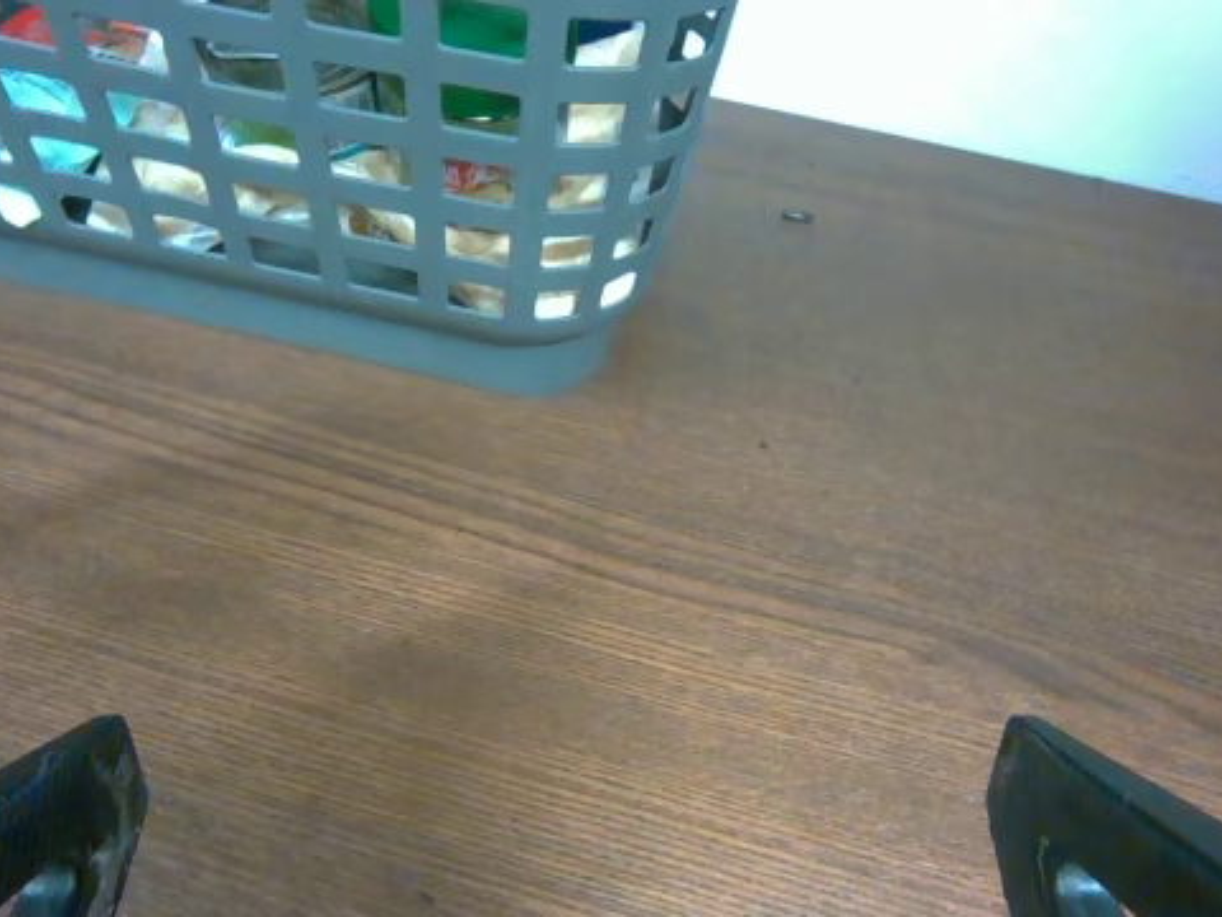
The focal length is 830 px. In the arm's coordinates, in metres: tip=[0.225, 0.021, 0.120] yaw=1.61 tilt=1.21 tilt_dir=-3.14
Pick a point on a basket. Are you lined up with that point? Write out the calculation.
Basket: pixel (380, 187)
Spot straight below the gripper: below the picture
Gap right in the picture ~ -0.060 m
Gap up in the picture ~ 0.208 m
Picture right, in the arm's axes = (cos(yaw), sin(yaw)) = (cos(1.61), sin(1.61)) = (-0.039, 0.999)
Picture up, in the arm's axes = (-sin(yaw), cos(yaw)) = (-0.999, -0.039)
Move = gap right * picture right + gap up * picture up = -0.060 * (-0.039, 0.999) + 0.208 * (-0.999, -0.039) = (-0.205, -0.068) m
Goal = tip + move = (0.225, 0.021) + (-0.205, -0.068) = (0.020, -0.047) m
Distance to move = sqrt((-0.205)**2 + (-0.068)**2) = 0.216 m
Lined up (within 0.02 m)? 0.216 >= 0.02, so no
